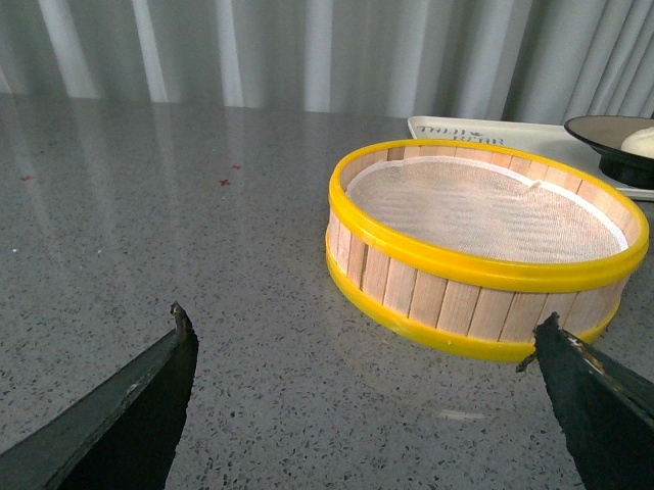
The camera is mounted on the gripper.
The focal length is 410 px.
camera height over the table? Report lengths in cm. 17.8
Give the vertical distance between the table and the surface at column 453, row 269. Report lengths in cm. 5.9
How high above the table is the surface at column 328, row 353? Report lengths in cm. 0.0
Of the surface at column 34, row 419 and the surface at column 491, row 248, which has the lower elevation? surface at column 34, row 419
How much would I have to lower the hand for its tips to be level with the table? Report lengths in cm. 10.7
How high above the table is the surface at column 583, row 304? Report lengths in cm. 3.8
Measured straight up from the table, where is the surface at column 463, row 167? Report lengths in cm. 4.5
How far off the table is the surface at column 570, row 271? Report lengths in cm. 6.2
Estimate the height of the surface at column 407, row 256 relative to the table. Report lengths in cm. 5.8
